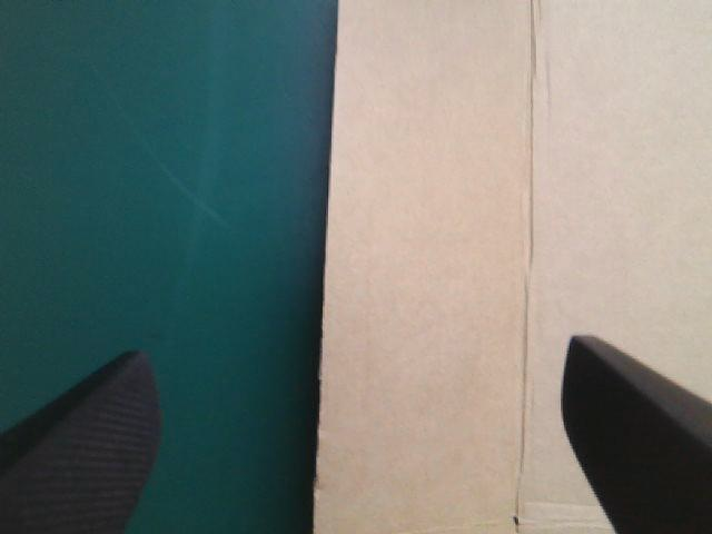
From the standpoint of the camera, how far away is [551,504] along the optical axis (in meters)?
0.25

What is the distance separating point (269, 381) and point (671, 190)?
0.21 m

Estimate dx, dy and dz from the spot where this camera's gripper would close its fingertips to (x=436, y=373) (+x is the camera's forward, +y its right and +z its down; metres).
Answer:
(0.138, 0.038, 0.031)

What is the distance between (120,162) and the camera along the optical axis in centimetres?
27.9

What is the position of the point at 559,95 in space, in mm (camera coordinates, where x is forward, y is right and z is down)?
(274, 102, -72)

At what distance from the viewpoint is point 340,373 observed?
0.854 feet

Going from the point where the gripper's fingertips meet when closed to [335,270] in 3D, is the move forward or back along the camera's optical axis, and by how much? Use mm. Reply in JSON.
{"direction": "forward", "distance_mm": 145}

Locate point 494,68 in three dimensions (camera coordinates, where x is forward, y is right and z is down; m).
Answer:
(0.277, 0.072, -0.086)

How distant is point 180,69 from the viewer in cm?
28.5

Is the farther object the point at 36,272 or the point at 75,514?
the point at 36,272

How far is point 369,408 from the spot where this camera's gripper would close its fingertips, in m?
0.15

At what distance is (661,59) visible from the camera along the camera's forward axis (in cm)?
27.3

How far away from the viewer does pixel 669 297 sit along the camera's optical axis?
10.27 inches

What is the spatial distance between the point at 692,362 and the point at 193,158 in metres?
0.26

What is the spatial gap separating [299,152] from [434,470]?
0.16 metres

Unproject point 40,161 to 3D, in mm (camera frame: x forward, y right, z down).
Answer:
(281, -157, -39)

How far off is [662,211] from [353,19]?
6.99 inches

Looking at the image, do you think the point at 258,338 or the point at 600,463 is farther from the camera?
the point at 258,338

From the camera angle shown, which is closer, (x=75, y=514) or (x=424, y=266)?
(x=75, y=514)

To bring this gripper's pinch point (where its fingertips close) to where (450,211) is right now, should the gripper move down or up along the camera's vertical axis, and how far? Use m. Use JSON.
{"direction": "up", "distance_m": 0.045}

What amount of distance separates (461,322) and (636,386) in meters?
0.17

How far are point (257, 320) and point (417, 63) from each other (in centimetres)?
15.1

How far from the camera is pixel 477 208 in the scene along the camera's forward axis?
26.8 cm

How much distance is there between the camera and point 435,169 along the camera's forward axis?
0.889ft

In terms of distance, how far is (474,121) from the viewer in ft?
0.90
